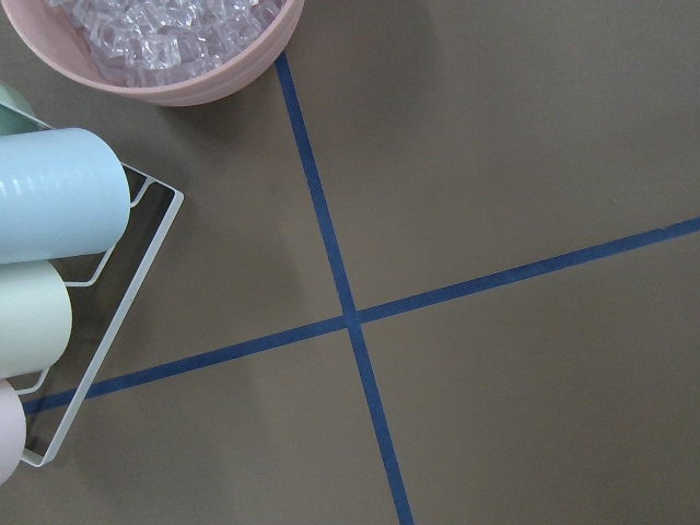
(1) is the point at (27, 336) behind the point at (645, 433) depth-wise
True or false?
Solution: False
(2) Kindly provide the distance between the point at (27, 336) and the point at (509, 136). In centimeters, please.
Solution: 33.6 cm
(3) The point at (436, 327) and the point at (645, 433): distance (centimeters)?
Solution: 16.2 cm
